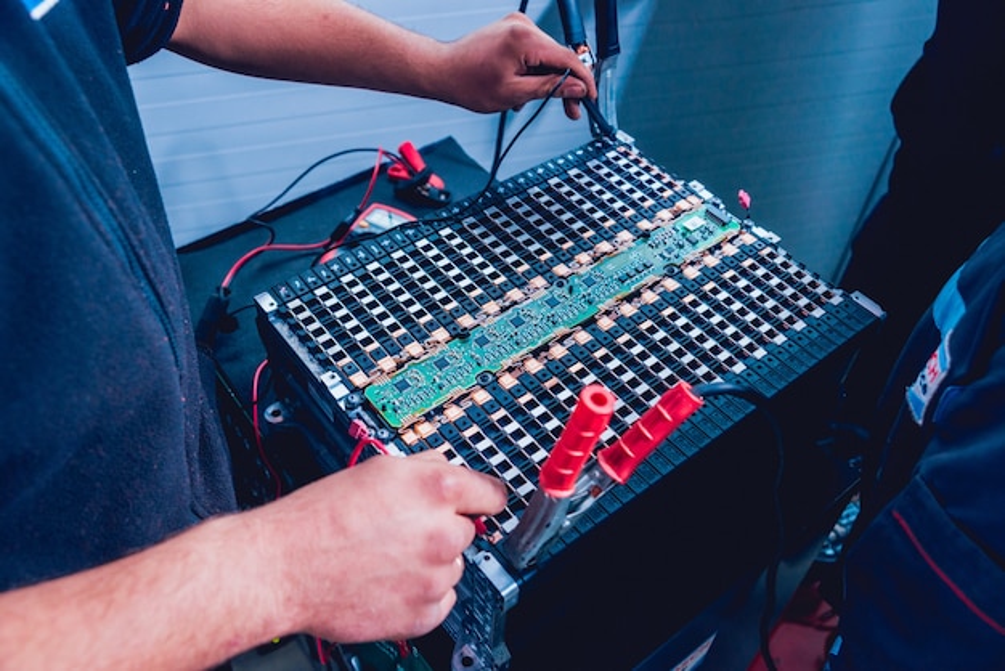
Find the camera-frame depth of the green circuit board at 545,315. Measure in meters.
about 0.921 meters

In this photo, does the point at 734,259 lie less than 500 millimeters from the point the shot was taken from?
no

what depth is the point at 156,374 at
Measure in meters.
about 0.766 meters

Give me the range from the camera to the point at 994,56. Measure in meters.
about 1.270 meters

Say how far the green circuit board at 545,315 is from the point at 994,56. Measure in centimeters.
about 74.6 centimeters

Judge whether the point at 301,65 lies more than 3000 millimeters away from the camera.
no

